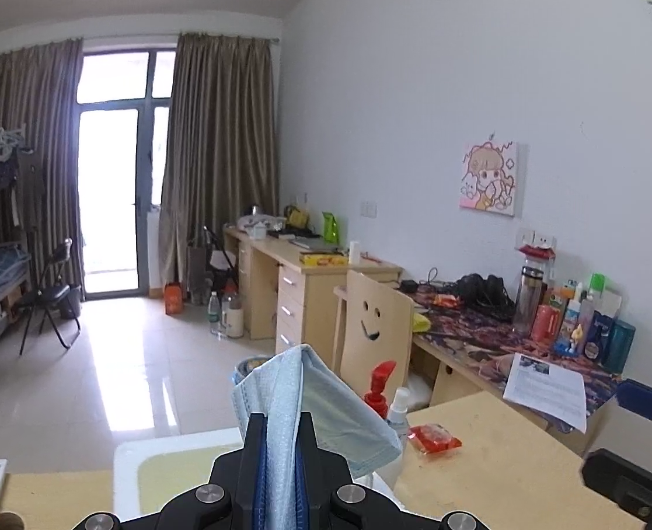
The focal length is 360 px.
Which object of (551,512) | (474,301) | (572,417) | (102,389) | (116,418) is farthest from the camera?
(102,389)

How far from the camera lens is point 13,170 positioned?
1811 mm

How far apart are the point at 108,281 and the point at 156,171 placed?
1210 mm

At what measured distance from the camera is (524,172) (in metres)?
1.204

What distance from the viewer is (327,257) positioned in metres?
1.848

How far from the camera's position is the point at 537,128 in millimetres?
1121

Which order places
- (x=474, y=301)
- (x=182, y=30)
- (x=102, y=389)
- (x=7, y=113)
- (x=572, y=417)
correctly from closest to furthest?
(x=572, y=417), (x=474, y=301), (x=102, y=389), (x=7, y=113), (x=182, y=30)

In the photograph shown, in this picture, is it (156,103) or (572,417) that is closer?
(572,417)

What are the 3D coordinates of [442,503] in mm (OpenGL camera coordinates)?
(158, -287, -361)

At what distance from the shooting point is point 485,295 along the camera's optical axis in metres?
1.177

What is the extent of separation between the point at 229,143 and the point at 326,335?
2.380 meters

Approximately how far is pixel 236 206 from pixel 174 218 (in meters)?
0.623

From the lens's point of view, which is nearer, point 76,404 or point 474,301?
point 474,301

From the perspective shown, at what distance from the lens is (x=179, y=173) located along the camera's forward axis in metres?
3.118

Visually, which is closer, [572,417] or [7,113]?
[572,417]

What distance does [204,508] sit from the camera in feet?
0.201

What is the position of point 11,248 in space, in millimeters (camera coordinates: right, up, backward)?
(-2797, 305, -2347)

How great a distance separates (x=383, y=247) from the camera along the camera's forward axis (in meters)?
2.056

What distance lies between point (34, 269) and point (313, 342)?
9.094ft

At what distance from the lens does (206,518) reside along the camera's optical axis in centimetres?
5.9

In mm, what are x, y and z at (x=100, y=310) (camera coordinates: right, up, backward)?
(-2061, -348, -2816)

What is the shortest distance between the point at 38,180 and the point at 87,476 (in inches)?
128.97

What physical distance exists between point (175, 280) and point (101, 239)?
0.898 metres
